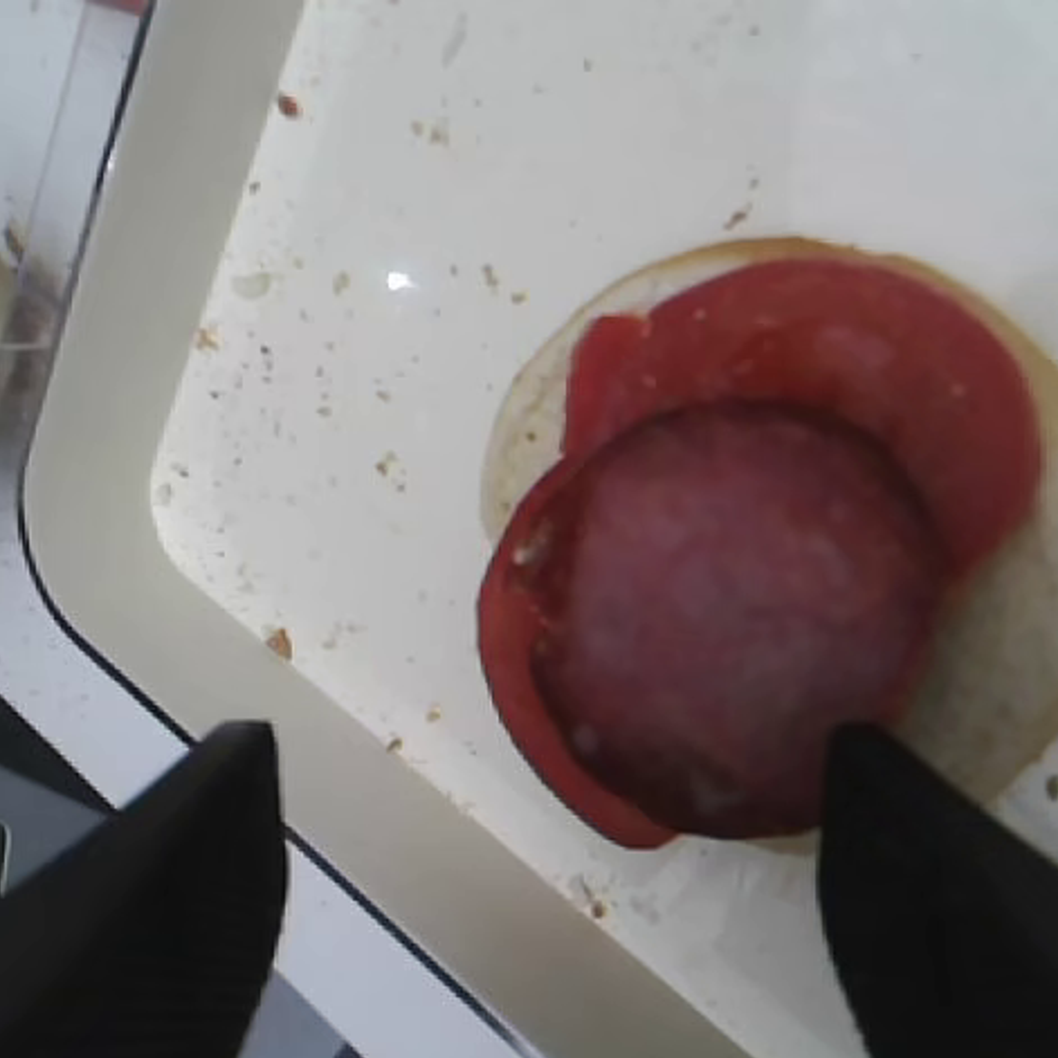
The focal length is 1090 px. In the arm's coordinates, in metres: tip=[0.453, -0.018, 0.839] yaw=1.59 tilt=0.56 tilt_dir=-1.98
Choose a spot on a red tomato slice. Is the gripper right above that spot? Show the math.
Red tomato slice: at (886, 358)
Spot straight below the gripper: (662, 725)
Offset right in the image ≈ 0.024 m
Offset up in the image ≈ 0.049 m
Image right, in the arm's axes = (cos(yaw), sin(yaw)) = (cos(1.59), sin(1.59)) = (-0.019, 1.000)
Image up, in the arm's axes = (-sin(yaw), cos(yaw)) = (-1.000, -0.019)
Move = offset right · image right + offset up · image up = 0.024 · (-0.019, 1.000) + 0.049 · (-1.000, -0.019) = (-0.049, 0.023) m
Target = tip + move = (0.453, -0.018) + (-0.049, 0.023) = (0.404, 0.005) m
Length of the move = √((-0.049)² + 0.023²) = 0.054 m
Lined up (within 0.02 m)? 0.054 ≥ 0.02, so no
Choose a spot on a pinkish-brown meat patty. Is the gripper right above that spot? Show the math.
Pinkish-brown meat patty: at (740, 607)
Spot straight below the gripper: (662, 725)
Offset right in the image ≈ 0.010 m
Offset up in the image ≈ 0.018 m
Image right, in the arm's axes = (cos(yaw), sin(yaw)) = (cos(1.59), sin(1.59)) = (-0.019, 1.000)
Image up, in the arm's axes = (-sin(yaw), cos(yaw)) = (-1.000, -0.019)
Move = offset right · image right + offset up · image up = 0.010 · (-0.019, 1.000) + 0.018 · (-1.000, -0.019) = (-0.018, 0.010) m
Target = tip + move = (0.453, -0.018) + (-0.018, 0.010) = (0.435, -0.008) m
Length of the move = √((-0.018)² + 0.010²) = 0.021 m
Lined up (within 0.02 m)? 0.021 ≥ 0.02, so no
